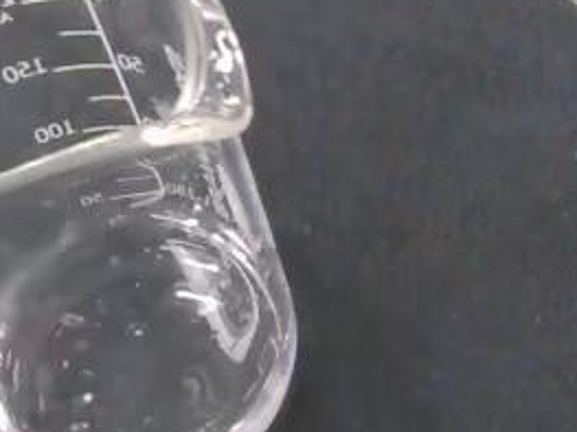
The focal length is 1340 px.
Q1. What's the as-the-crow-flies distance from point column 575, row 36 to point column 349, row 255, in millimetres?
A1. Somewhere around 74 mm.

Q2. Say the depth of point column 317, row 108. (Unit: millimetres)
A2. Close to 296 mm.

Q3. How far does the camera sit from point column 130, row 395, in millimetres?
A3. Approximately 234 mm.

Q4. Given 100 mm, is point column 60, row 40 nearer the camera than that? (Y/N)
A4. N

